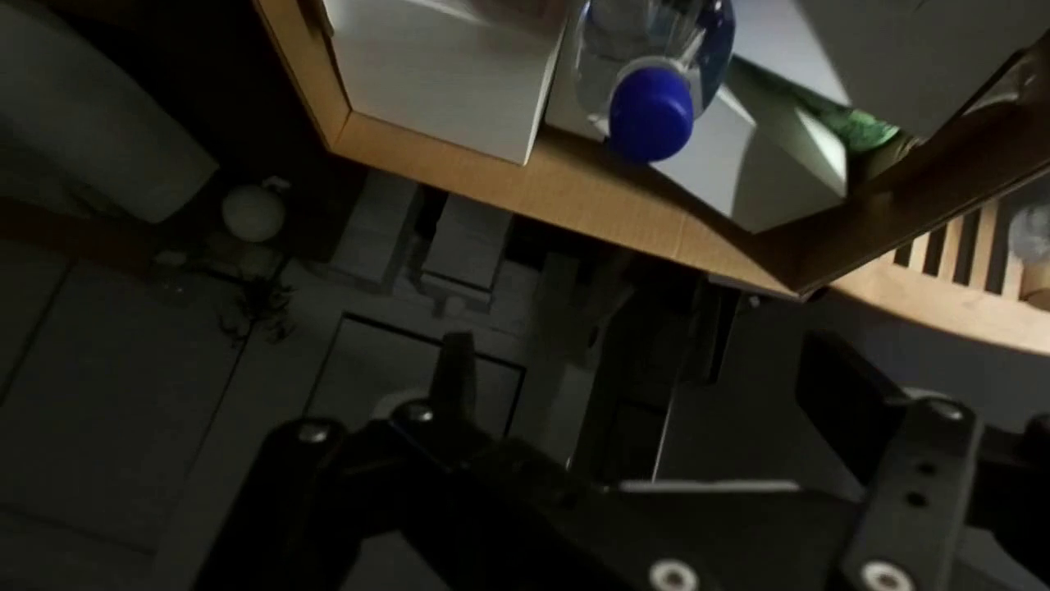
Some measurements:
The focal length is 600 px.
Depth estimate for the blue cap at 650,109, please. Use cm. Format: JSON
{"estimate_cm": 21.1}
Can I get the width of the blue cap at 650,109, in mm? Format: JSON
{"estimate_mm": 29}
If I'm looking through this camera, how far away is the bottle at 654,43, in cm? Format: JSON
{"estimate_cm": 23.9}
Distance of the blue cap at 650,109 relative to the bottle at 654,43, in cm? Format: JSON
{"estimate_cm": 4.5}
